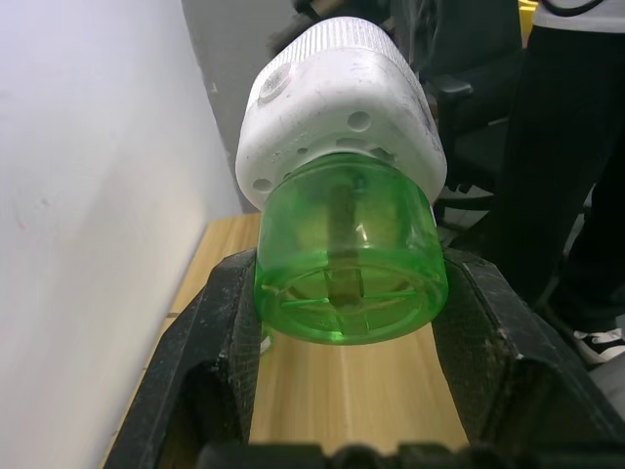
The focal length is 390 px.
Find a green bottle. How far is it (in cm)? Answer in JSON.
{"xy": [350, 268], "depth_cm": 7.1}
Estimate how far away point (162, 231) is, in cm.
44.7
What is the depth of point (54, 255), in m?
0.280
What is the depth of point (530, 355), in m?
0.058
